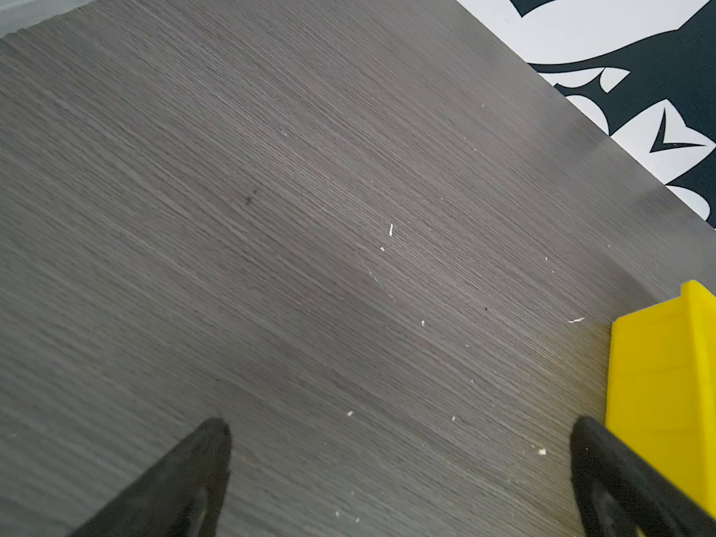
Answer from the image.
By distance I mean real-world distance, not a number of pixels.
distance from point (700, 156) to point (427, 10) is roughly 0.458 meters
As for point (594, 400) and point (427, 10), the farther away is point (427, 10).
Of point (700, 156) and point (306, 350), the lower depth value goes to point (306, 350).
